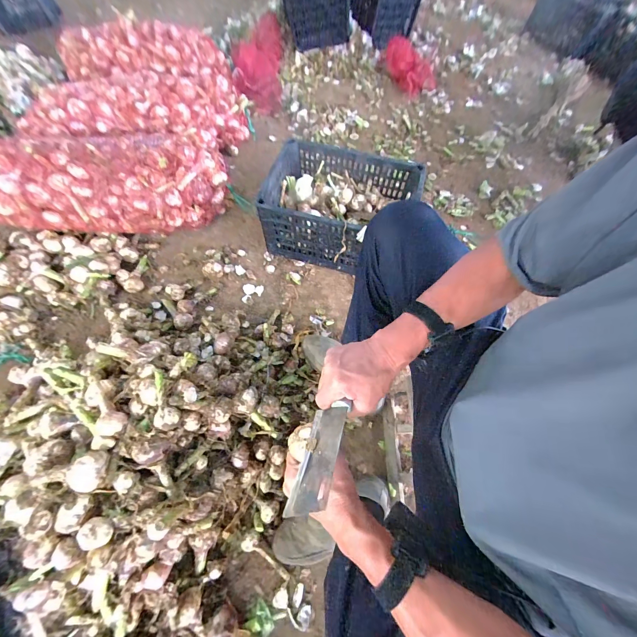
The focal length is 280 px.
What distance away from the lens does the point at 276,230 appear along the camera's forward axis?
86.1cm

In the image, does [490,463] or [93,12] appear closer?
[490,463]

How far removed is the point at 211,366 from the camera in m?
0.666

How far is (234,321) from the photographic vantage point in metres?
0.827

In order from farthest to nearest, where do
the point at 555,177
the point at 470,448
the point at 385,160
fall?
the point at 555,177, the point at 385,160, the point at 470,448

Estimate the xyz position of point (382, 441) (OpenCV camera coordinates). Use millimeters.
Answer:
(167, 323, 732)

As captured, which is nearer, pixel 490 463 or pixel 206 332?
pixel 490 463

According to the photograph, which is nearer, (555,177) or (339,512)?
(339,512)

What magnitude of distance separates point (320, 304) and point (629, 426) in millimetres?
746

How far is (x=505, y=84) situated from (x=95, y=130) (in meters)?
2.108

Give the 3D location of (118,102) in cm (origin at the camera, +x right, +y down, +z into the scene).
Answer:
(-67.6, -73.2, 94.3)

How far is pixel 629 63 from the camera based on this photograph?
1.596 metres

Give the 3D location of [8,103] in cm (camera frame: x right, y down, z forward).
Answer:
(-126.6, -87.7, 113.6)

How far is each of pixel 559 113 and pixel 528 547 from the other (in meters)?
2.068

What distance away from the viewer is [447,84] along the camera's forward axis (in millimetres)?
1623

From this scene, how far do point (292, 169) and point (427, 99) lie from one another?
1.153 m

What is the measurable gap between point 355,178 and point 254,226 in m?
0.388

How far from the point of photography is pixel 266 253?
97.2cm

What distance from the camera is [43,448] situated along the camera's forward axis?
0.514 meters

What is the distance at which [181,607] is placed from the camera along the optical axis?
1.753 feet

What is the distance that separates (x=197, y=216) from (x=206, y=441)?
680 millimetres

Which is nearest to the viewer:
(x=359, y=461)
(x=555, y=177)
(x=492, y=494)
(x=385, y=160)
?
(x=492, y=494)

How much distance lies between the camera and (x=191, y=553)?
60.5 centimetres
